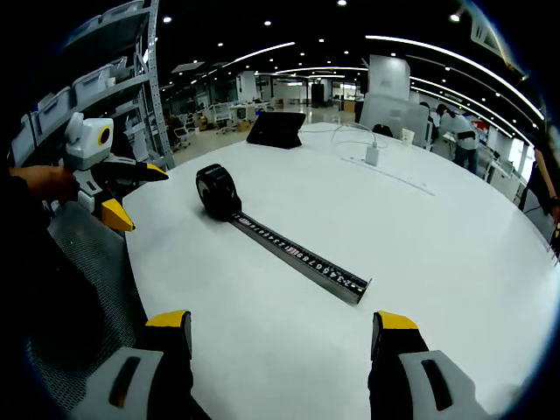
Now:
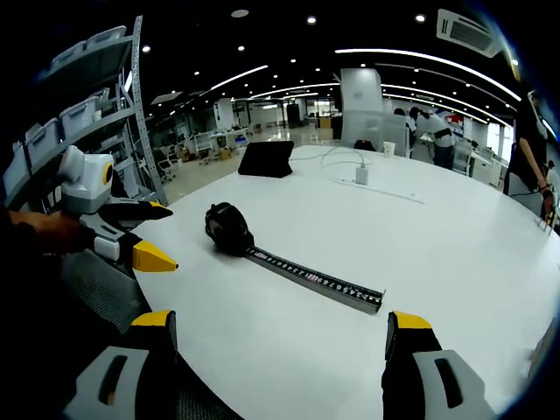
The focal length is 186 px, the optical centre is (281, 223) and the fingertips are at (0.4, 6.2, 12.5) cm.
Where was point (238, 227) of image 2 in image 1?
[224, 189]
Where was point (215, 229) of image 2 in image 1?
[203, 191]
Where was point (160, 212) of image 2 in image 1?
[155, 173]
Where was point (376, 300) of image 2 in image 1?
[359, 289]
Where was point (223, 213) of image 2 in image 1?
[211, 174]
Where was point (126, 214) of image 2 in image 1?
[121, 174]
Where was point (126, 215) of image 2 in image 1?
[121, 174]
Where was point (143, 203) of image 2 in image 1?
[140, 164]
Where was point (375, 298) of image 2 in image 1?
[358, 287]
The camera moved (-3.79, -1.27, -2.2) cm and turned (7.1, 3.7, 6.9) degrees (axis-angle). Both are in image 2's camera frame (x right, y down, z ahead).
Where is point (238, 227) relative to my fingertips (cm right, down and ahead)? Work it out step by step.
In image 1: (224, 189)
Lens distortion: small
With the camera's turn undone = (224, 189) rotated by (-7.1, -3.7, -6.9) degrees = (209, 220)
Parallax in x = 209 − 238 = -29 px
Pixels from centre = 209 − 281 = -72 px
Depth = (focal length × move right − pixels from centre × move ahead) / parallax = (186 × (-3.79) − (-72) × (-2.2)) / (-29) = (-704.94 − 158.4) / (-29) = -863.34 / (-29) = 29.8 cm
Right of the camera ≈ -7.1 cm
Down from the camera ≈ 0.6 cm
Offset = (right, down, depth) − fingertips = (-7.1, 0.6, 29.8) − (0.4, 6.2, 12.5) = (-7.5, -5.6, 17.3) cm
Is that point where the fingertips would close? no
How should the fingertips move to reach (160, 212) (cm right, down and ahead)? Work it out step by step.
In image 1: (155, 173)
Lens distortion: too large to triangulate
Estimated depth ≈ 24.3 cm
Right of the camera ≈ -18.7 cm
Down from the camera ≈ -1.7 cm
Offset = (right, down, depth) − fingertips = (-18.7, -1.7, 24.3) − (0.4, 6.2, 12.5) = (-19.1, -7.9, 11.8) cm
Is that point where the fingertips would close? no
